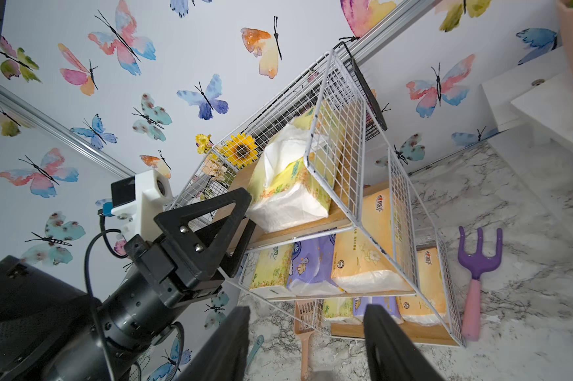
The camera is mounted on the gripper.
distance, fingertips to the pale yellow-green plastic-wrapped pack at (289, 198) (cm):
10.5
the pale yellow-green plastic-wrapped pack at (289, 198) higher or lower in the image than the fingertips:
higher
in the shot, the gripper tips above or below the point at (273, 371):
above
